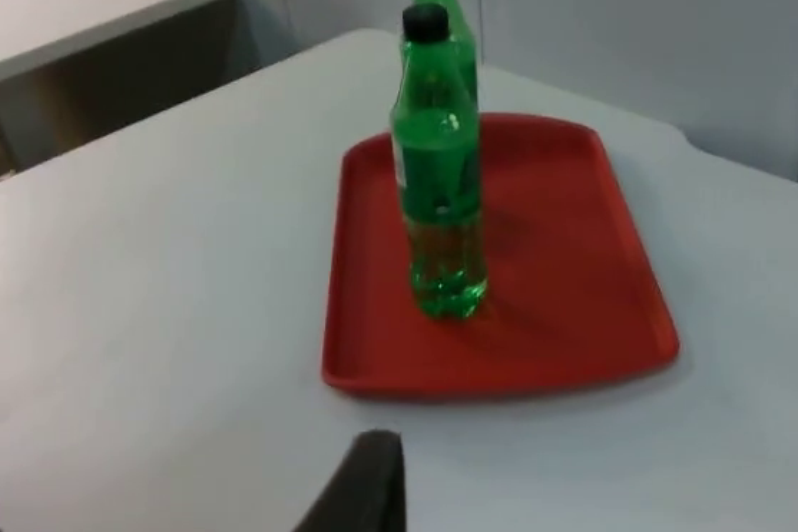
- If the robot picked up the red tray @ x=570, y=314, which horizontal direction would it need to carry it to reach the bottle @ x=434, y=114?
A) right B) left
- B) left
- Quick check: is the bottle @ x=434, y=114 less than 4.2 centimeters wide?
A) No B) Yes
- A) No
- To get the bottle @ x=434, y=114 onto the red tray @ x=570, y=314, is the required image direction down or up?
A) down B) up
- A) down
